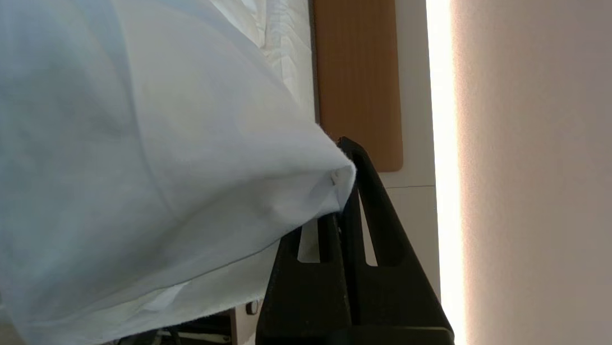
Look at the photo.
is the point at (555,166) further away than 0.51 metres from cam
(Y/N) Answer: Y
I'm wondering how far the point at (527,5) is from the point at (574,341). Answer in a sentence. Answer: The 3D distance between the point at (574,341) and the point at (527,5) comes to 1.11 metres.
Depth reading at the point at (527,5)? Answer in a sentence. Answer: Measured from the camera, the point at (527,5) is 1.21 metres away.
